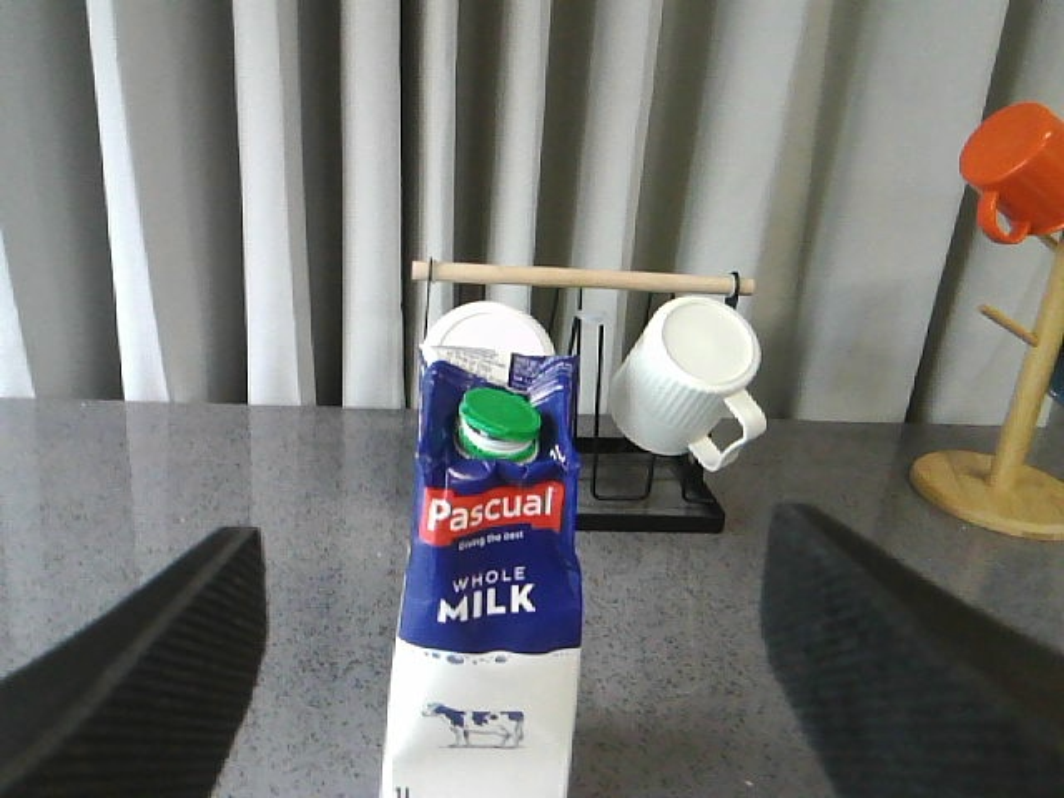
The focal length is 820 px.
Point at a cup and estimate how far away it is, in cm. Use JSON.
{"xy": [685, 374], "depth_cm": 52.0}
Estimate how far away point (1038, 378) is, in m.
0.646
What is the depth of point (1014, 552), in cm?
60.9
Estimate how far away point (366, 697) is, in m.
0.422
